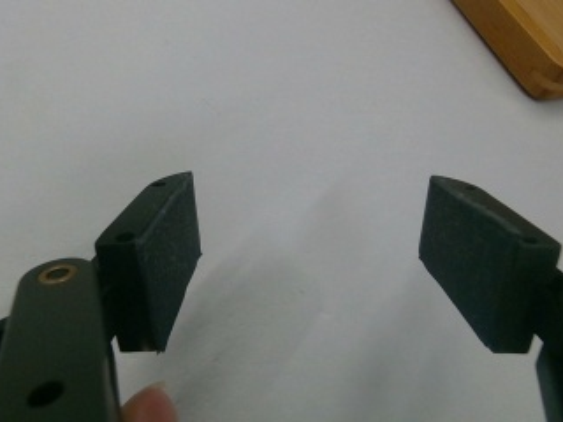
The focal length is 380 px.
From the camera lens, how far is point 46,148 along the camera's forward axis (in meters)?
0.148

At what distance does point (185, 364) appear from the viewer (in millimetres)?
114

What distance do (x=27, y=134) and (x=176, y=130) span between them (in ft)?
0.188

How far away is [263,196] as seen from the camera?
14.7 cm

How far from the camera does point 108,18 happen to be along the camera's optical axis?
0.189 metres

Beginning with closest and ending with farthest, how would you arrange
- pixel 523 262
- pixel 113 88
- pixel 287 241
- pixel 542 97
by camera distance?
pixel 523 262 < pixel 287 241 < pixel 113 88 < pixel 542 97

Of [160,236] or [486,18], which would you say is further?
[486,18]

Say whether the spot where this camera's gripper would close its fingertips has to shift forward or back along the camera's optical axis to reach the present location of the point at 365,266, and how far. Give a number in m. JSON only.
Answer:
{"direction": "forward", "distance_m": 0.029}

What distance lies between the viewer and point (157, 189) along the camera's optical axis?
9.4 centimetres

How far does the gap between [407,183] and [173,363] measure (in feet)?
0.362

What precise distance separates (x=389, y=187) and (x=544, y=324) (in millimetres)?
90

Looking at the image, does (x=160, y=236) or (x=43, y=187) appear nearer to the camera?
(x=160, y=236)

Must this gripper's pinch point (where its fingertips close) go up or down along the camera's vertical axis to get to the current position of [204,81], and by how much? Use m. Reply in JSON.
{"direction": "up", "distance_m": 0.055}

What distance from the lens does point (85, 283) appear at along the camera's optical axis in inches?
2.67

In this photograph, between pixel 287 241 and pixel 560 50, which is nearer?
pixel 287 241

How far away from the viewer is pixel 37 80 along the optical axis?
0.165m

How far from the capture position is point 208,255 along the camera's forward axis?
0.434ft

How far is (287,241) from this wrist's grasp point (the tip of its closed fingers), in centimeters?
3.5

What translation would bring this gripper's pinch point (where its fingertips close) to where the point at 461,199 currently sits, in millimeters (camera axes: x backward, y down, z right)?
(19, 2, 36)

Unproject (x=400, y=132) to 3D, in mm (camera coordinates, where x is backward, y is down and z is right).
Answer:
(-171, -35, 54)

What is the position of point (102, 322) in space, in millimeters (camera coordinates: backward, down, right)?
(-61, 18, -29)

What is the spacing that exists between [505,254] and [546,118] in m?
0.153

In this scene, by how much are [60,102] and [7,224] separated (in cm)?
5.8

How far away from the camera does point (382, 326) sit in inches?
4.96

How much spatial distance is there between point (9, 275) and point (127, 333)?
7.2cm

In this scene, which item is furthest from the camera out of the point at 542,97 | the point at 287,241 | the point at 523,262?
the point at 542,97

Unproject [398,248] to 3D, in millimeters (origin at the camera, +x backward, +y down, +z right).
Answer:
(-141, 14, 43)
